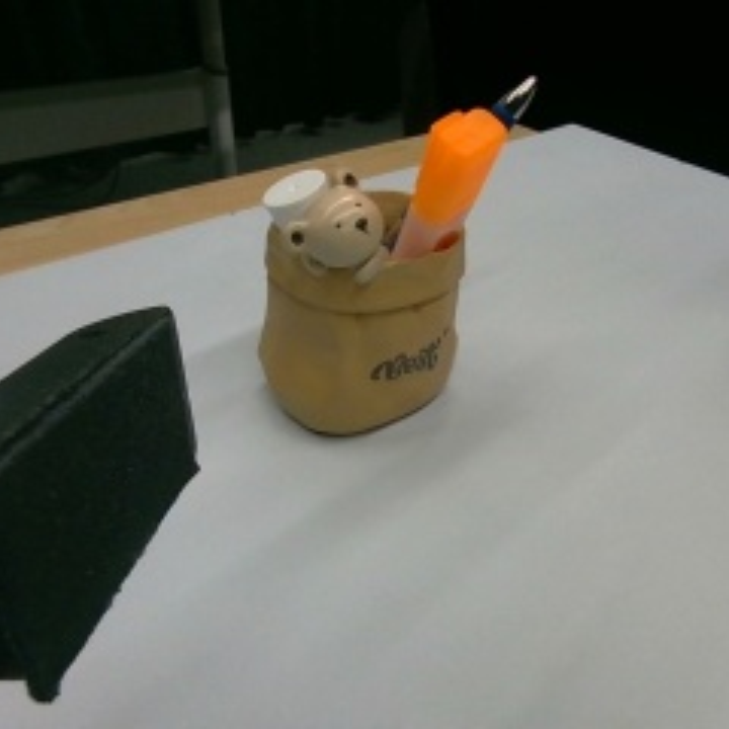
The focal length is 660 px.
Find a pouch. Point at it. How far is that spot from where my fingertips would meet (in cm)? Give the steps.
Where the fingertips would meet: pixel (521, 402), depth ≈ 11.2 cm
Pouch: pixel (362, 347), depth ≈ 24.8 cm
Ahead = object depth - fingertip depth = 24.8 - 11.2 = 13.6 cm
Right of the fingertips ≈ -4.7 cm
Down from the fingertips ≈ -1.2 cm
Straight-line distance = √(ahead² + right² + down²) = √(13.6² + (-4.7)² + (-1.2)²) = 14.4 cm
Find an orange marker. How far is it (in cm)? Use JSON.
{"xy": [451, 174], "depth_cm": 21.5}
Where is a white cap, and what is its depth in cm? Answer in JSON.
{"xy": [299, 192], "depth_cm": 23.4}
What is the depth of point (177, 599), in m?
0.206
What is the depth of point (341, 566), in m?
0.223
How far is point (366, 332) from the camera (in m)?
0.245
